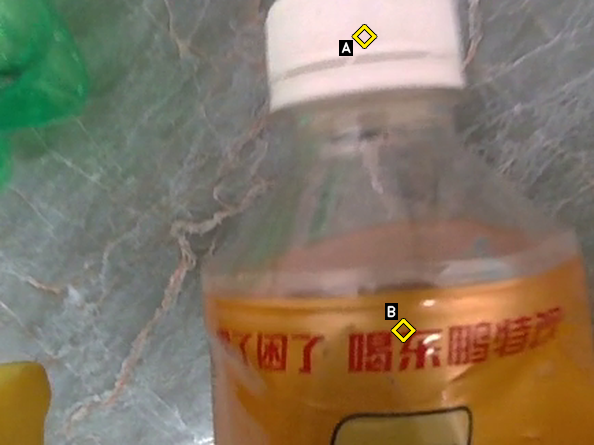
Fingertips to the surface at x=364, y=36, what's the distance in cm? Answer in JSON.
{"value_cm": 6.1}
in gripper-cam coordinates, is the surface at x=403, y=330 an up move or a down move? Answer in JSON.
{"value": "up"}
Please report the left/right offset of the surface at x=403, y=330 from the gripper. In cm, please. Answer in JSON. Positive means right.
{"right_cm": 1.1}
